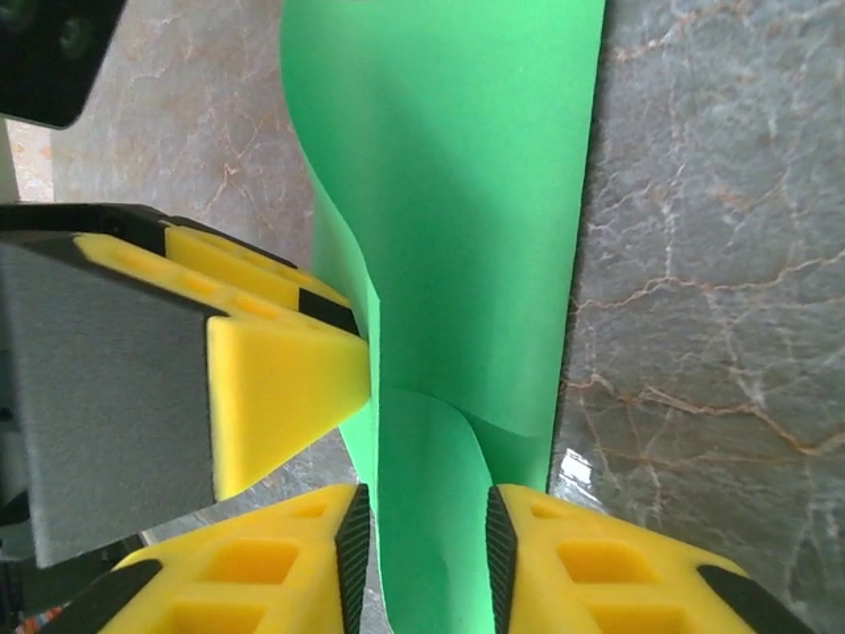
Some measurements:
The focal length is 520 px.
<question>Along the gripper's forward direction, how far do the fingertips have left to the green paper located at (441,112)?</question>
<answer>5 cm.</answer>
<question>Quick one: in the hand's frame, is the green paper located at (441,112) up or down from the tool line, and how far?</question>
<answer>6 cm up.</answer>
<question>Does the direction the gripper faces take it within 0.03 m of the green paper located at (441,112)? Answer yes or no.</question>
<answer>No.</answer>
